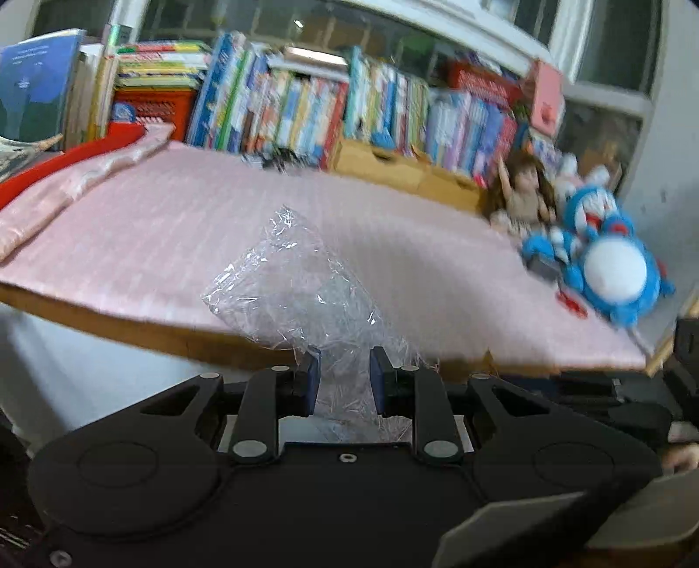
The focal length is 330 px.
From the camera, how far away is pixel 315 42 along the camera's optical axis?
2.715 ft

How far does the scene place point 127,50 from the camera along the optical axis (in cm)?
51.1

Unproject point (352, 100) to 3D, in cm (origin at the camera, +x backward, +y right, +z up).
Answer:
(-73.1, 1.4, 43.7)

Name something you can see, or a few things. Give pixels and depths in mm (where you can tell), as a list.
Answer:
- doll (522, 196): 746 mm
- pink bed (218, 227): 361 mm
- blue plush toy (607, 271): 487 mm
- crumpled clear plastic wrap (297, 284)

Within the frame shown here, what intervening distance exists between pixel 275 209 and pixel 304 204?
0.204 feet

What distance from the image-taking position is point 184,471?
0.048 meters

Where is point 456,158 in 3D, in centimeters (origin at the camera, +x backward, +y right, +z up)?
(-81.7, 29.9, 32.1)

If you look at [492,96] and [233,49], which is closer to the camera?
[233,49]

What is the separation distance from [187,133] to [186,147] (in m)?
0.058

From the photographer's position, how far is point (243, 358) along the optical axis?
0.835 feet

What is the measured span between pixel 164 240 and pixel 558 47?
127.6 cm

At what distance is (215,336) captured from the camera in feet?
0.786

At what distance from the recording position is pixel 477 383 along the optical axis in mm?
88

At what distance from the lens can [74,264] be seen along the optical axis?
22.4cm

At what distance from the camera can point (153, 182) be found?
1.380ft

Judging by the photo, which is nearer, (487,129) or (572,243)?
(572,243)

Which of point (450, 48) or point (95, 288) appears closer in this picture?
point (95, 288)

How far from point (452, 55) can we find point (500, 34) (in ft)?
0.600
